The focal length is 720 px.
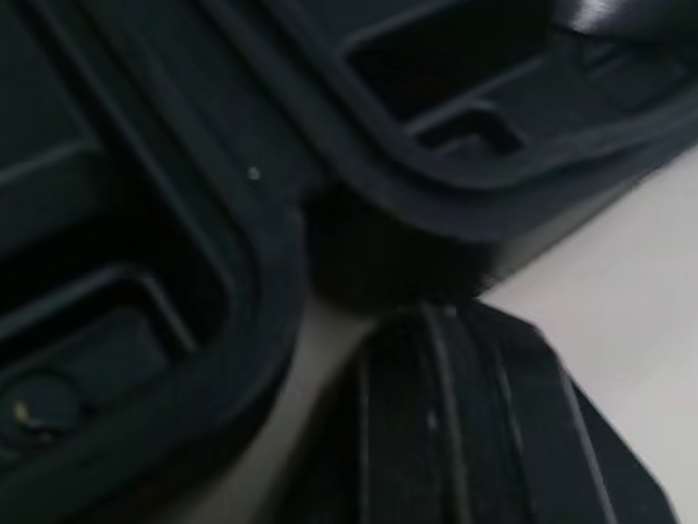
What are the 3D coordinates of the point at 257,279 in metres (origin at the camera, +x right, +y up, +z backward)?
(-0.008, -0.002, -0.067)

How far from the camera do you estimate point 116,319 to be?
0.273ft

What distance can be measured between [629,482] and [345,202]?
0.124 ft

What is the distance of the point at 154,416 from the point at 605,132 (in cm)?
5.9

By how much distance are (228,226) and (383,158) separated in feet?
0.06

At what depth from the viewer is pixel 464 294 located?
0.285 ft

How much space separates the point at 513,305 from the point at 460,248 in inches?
1.07

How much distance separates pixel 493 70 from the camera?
0.322 feet

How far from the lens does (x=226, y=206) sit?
70 millimetres

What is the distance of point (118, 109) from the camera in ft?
0.25

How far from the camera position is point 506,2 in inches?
3.71

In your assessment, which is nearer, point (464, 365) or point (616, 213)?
point (464, 365)

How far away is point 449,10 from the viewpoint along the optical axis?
0.09 m

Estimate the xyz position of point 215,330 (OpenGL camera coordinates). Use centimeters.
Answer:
(-1.3, -0.7, -7.0)

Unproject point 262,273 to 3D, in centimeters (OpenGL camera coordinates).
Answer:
(-0.8, -0.1, -6.7)

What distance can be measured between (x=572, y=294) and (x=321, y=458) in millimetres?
47

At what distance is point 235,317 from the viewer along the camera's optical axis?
0.07 meters

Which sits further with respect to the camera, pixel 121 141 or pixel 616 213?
pixel 616 213

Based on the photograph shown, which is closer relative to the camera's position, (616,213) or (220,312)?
(220,312)

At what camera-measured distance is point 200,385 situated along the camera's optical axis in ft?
0.21

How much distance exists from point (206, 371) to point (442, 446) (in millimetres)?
21
